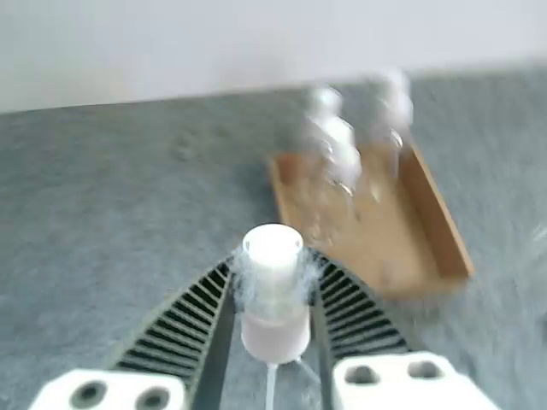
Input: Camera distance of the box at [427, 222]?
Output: 15.0 inches
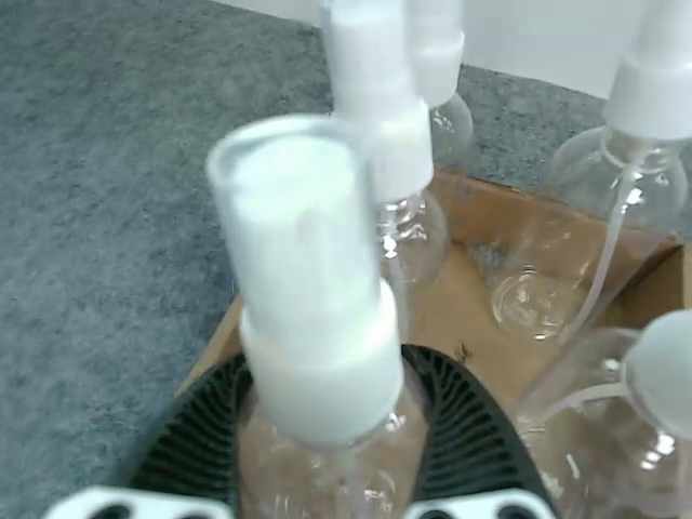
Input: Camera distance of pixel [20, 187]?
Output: 10.1 inches
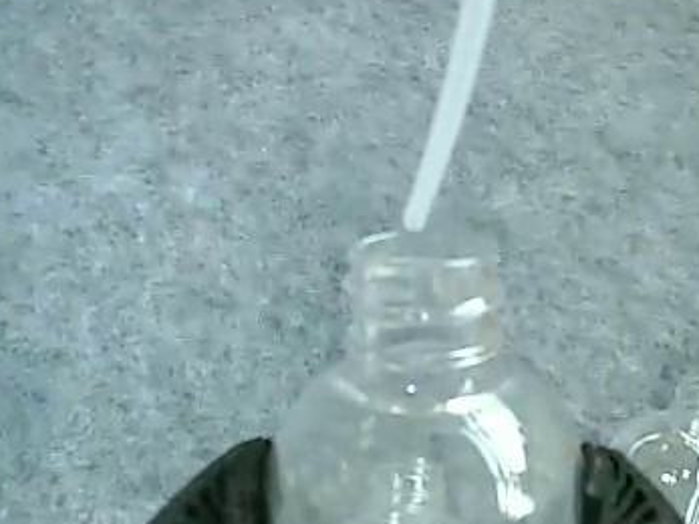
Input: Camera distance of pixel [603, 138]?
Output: 12.1 inches
